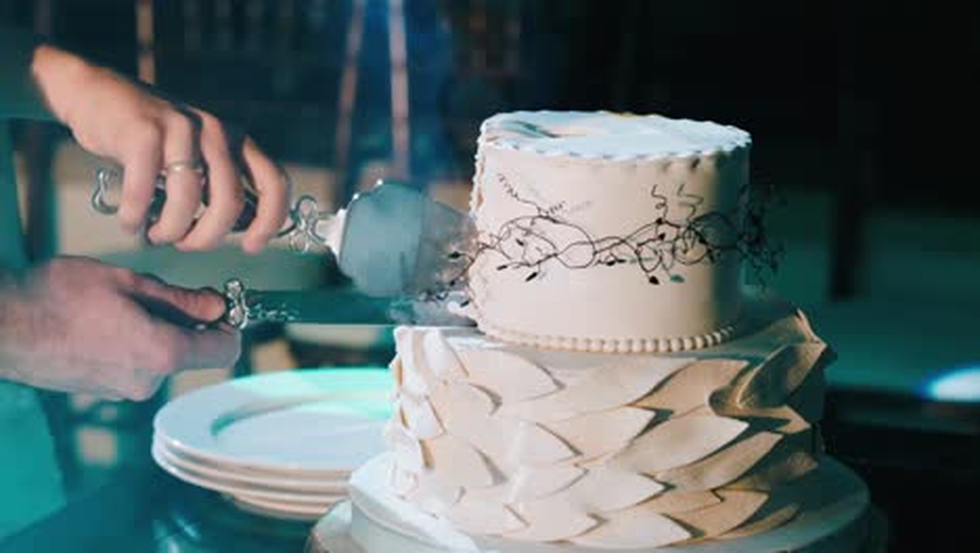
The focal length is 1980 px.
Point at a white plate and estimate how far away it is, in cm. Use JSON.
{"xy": [283, 422], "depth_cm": 131.3}
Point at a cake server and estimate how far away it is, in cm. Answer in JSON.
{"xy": [365, 252], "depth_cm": 106.1}
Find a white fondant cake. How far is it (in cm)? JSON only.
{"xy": [610, 434], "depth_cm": 101.6}
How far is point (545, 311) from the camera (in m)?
1.04
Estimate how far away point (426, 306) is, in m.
1.10
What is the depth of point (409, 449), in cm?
107.1
